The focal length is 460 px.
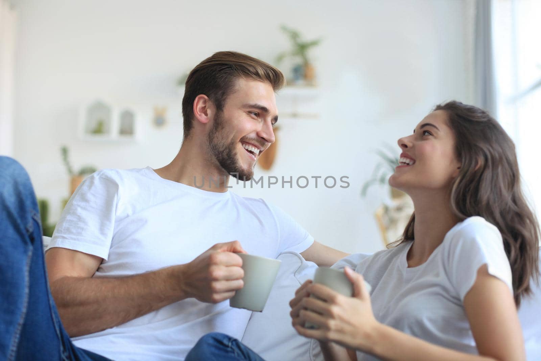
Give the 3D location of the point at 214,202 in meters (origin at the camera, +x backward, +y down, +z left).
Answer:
(-1.47, 0.07, 0.18)

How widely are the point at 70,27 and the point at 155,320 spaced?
10.5ft

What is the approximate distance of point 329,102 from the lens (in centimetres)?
355

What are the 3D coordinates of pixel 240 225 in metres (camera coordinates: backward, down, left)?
(-1.44, 0.14, 0.09)

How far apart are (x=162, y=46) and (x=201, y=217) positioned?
2.61 m

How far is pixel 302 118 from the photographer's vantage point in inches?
139

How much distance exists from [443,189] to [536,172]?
75.7 inches

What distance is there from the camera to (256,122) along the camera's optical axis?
1.67m

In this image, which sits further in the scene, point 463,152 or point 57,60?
point 57,60

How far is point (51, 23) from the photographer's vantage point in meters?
3.68

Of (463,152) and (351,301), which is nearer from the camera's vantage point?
(351,301)

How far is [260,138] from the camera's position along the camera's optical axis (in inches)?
65.9

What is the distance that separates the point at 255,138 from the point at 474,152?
0.79 meters

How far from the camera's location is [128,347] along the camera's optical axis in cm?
113

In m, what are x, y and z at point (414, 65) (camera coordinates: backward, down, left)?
(-3.53, -0.88, -1.09)

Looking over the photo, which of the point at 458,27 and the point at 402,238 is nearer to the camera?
the point at 402,238

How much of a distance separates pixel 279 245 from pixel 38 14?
10.6 ft

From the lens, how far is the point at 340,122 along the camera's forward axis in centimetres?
352

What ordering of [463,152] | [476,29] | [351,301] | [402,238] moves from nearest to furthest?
[351,301] < [463,152] < [402,238] < [476,29]

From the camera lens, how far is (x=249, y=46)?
3.61m

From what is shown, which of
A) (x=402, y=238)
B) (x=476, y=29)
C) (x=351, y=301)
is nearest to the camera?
(x=351, y=301)

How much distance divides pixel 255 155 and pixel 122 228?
0.58 m

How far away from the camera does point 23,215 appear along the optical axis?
78cm
